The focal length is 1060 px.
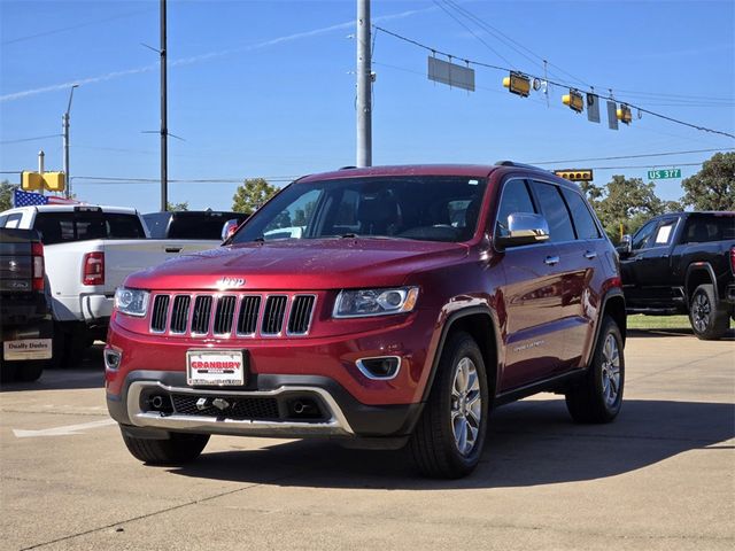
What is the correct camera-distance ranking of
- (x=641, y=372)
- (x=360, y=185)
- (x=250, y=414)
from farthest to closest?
(x=641, y=372)
(x=360, y=185)
(x=250, y=414)

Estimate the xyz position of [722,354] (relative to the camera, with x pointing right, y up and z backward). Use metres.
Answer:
(4.77, -1.06, -14.28)

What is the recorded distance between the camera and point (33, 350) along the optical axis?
10.6 m

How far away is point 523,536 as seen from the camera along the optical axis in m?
4.63

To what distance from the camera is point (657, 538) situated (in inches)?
181

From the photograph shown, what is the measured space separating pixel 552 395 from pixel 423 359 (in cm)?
494

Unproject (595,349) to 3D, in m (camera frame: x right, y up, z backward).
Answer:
(1.74, -0.57, -8.14)

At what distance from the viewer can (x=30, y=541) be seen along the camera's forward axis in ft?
15.2

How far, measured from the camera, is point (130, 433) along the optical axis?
20.0ft

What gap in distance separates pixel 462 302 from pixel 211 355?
140cm

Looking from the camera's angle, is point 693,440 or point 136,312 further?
point 693,440

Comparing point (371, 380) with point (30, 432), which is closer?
point (371, 380)

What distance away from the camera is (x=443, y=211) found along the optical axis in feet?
21.8

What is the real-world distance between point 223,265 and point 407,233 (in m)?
1.24

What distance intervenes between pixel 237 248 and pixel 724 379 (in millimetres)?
6623

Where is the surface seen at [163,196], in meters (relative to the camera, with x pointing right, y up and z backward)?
(-4.83, 1.86, -25.20)

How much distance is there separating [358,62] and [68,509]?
1626 centimetres

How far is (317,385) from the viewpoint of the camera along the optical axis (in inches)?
210

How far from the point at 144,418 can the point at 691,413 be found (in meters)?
4.78

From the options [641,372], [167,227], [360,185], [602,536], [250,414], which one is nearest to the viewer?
[602,536]

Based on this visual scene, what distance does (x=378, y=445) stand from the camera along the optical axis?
5473mm

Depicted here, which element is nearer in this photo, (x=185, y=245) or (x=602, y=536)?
(x=602, y=536)

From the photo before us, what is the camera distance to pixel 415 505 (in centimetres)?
527
